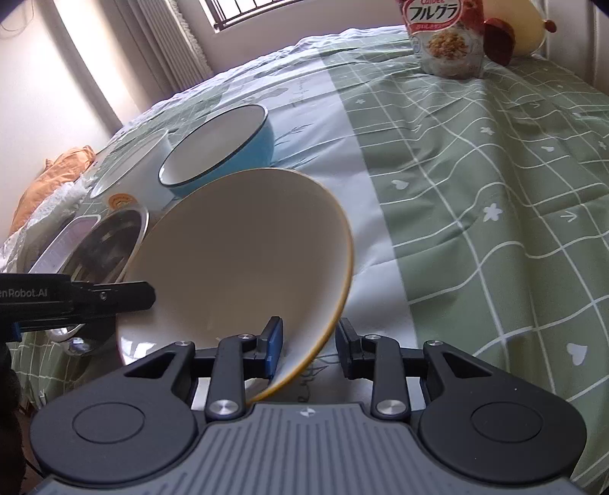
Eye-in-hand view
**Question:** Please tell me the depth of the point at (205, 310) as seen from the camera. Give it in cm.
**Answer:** Around 16.5 cm

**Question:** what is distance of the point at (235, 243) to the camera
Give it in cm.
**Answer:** Around 16.7 cm

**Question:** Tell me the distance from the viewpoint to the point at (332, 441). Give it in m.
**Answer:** Around 0.046 m

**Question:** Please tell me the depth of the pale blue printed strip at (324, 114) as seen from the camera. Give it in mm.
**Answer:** Around 366 mm

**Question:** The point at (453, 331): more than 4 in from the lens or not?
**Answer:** Yep

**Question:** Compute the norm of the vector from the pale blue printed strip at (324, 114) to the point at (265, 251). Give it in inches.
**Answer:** Around 11.4 in

